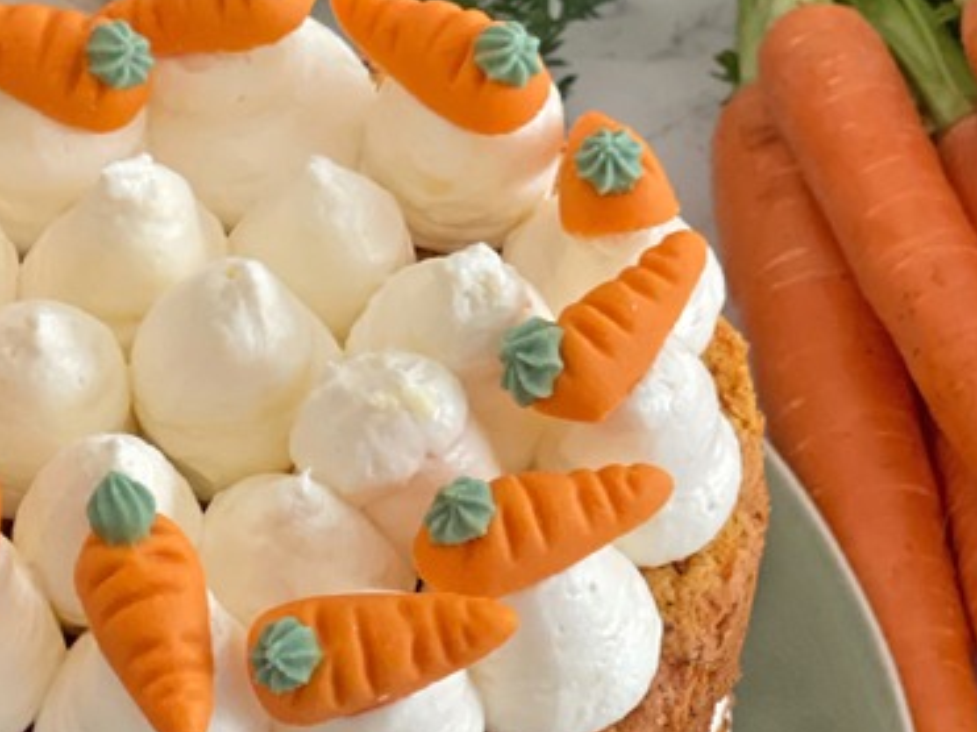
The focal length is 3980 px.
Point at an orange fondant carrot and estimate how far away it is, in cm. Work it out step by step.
Pixel: (367, 649)
Opposite edges: (251, 672), (514, 617)
Span in the image = √((514 − 251)² + (672 − 617)²) = 269 px
Real span ≈ 3.9 cm
Depth = focal length × real span / span in the image = 3980 × 3.9 / 269 = 57.7 cm
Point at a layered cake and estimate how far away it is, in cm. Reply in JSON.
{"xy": [233, 606], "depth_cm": 60.7}
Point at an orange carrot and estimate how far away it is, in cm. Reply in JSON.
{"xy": [857, 467], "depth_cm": 77.8}
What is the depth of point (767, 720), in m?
0.728
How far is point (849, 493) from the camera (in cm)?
77.5
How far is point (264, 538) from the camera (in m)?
0.605
